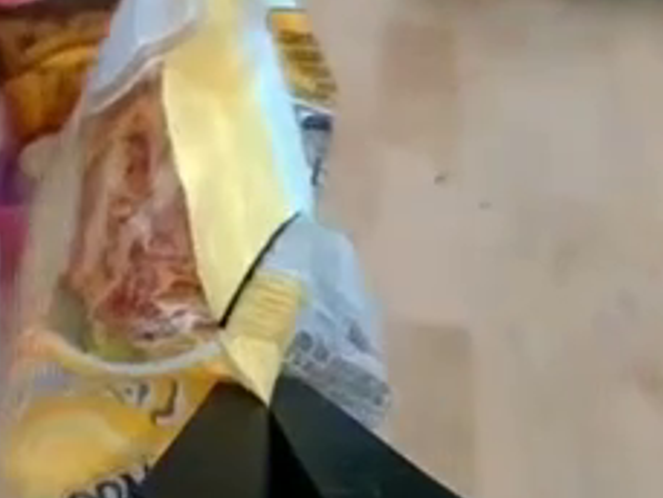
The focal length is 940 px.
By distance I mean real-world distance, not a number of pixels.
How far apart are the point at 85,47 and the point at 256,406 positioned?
345 mm

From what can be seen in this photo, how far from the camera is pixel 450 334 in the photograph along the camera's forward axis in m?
0.47

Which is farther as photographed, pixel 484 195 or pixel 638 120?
pixel 638 120

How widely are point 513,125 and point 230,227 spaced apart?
1.543 feet

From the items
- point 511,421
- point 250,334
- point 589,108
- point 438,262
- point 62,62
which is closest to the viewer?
point 250,334

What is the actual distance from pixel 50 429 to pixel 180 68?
0.161 feet

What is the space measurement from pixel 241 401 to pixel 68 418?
0.102 feet

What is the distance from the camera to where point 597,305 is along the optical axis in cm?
49.4

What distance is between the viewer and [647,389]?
0.47 meters

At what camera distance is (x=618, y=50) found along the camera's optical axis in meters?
0.61

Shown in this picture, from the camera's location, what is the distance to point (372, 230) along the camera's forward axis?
1.632ft

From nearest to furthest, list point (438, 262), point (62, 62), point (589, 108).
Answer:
point (62, 62)
point (438, 262)
point (589, 108)

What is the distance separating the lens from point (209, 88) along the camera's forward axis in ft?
0.37

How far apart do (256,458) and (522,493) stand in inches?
14.40

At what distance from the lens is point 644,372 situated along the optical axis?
476 millimetres

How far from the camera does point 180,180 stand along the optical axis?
0.360 ft

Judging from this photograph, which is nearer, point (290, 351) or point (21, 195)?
point (290, 351)

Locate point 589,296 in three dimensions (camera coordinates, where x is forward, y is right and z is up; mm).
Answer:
(497, 125, -24)

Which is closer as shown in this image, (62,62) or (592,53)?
(62,62)

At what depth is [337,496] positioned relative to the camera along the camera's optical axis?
7.7 centimetres

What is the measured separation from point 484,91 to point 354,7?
0.10 metres

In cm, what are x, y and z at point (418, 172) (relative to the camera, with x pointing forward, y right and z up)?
(52.6, 4.4, 4.2)

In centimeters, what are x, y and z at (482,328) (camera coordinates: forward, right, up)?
(47.3, 7.0, -3.8)
